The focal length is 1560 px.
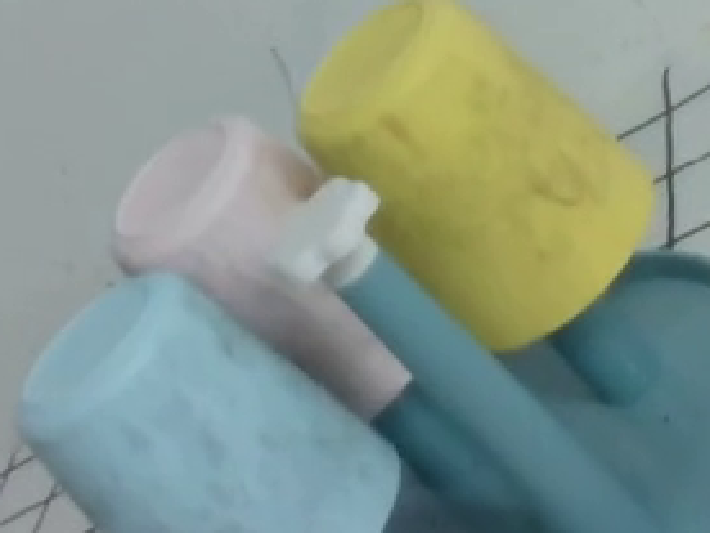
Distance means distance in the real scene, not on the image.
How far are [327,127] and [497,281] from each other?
0.061 m

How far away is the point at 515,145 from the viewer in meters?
0.403

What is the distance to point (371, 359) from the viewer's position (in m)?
0.460

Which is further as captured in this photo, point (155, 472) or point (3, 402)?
point (3, 402)

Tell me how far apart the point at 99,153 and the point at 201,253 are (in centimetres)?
23.5

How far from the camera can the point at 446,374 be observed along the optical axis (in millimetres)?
385

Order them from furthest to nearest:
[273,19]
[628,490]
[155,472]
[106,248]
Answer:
[106,248], [273,19], [628,490], [155,472]

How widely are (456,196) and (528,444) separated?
0.066m

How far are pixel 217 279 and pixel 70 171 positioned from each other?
24.4 centimetres

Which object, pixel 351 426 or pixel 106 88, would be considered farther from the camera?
pixel 106 88

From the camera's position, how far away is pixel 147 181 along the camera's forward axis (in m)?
0.462

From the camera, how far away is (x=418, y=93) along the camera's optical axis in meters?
0.394

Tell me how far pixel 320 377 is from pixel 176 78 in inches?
8.30

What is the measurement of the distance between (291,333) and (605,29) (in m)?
0.209

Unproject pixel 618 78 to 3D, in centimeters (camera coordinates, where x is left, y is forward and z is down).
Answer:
(-10.2, 59.9, -7.3)

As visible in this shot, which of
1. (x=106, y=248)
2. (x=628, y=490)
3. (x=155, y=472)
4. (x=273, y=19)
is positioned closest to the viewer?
(x=155, y=472)

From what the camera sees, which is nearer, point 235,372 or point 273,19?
point 235,372

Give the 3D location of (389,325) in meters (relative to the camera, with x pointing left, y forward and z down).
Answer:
(-0.008, 0.380, 0.014)

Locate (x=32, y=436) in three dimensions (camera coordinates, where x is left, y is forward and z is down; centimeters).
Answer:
(8.0, 39.9, 4.2)

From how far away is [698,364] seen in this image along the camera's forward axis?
457mm

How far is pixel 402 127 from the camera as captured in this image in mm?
397

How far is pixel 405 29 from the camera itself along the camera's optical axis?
411mm

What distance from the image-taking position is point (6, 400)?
0.760 m
